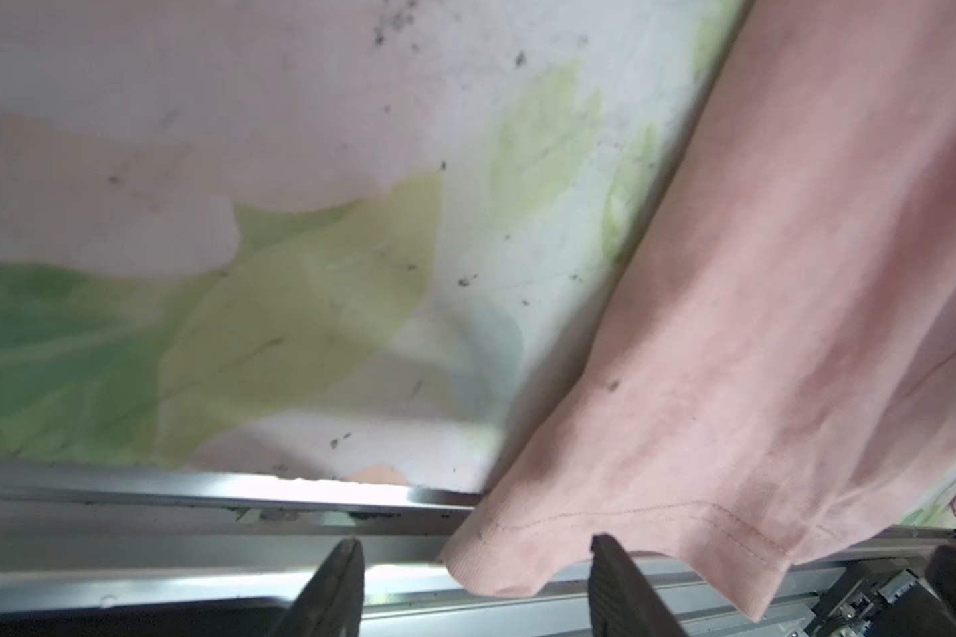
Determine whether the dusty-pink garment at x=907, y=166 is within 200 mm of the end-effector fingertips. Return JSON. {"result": true}
